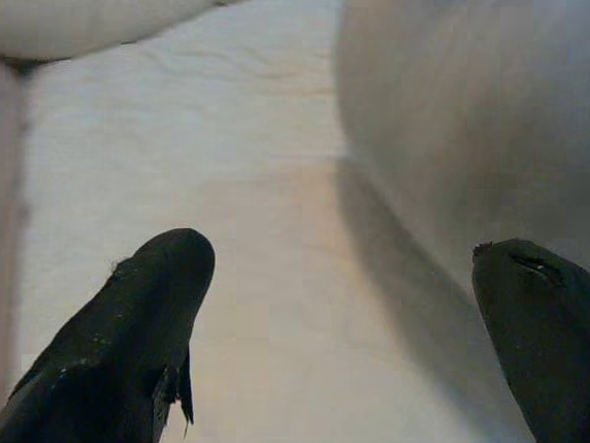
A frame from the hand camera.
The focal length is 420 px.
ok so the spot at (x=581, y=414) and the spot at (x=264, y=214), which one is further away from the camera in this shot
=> spot at (x=264, y=214)
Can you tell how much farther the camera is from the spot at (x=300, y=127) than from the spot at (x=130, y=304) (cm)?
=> 53.7
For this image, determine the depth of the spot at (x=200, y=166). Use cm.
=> 57.6
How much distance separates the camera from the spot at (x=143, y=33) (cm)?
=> 97.7
